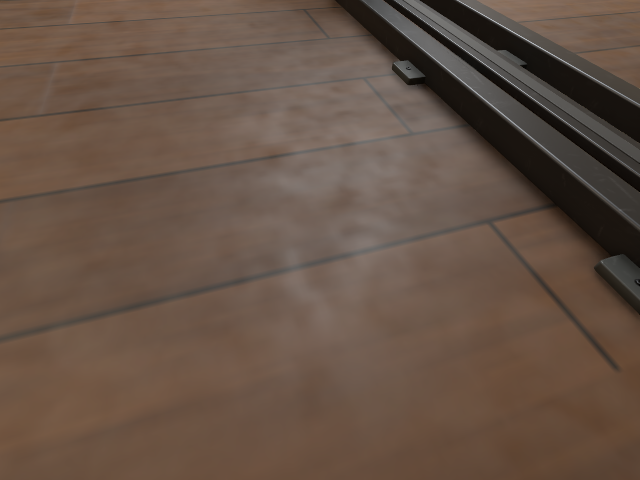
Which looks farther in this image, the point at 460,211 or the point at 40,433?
the point at 460,211

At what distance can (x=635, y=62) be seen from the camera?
2.083 feet

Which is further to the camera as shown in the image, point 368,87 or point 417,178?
point 368,87

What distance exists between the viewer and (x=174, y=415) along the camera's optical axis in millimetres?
229

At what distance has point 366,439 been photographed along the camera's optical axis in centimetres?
22.4

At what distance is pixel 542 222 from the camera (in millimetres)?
359

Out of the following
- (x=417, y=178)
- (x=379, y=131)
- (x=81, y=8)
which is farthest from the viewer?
(x=81, y=8)

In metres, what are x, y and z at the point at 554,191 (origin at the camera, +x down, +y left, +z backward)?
(-0.051, -0.246, -0.372)

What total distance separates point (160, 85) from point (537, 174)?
1.660ft

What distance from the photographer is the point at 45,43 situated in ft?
1.923

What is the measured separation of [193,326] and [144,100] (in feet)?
1.183

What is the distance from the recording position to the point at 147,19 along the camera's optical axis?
0.674m

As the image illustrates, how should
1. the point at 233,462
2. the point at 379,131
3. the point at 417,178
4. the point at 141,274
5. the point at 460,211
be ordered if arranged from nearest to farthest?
the point at 233,462, the point at 141,274, the point at 460,211, the point at 417,178, the point at 379,131

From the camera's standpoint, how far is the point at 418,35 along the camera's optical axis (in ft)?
1.868

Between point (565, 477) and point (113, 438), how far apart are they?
278 mm

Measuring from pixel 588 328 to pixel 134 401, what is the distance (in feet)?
1.120

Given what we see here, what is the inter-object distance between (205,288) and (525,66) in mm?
615

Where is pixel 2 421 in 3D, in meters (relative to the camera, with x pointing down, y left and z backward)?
(0.114, 0.199, -0.223)

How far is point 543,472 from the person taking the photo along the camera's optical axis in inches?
8.53

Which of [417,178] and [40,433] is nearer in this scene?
[40,433]

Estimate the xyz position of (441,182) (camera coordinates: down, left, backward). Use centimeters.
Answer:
(-6.4, -13.5, -39.3)

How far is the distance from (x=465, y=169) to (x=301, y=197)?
19.6cm

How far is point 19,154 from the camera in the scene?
0.395 m
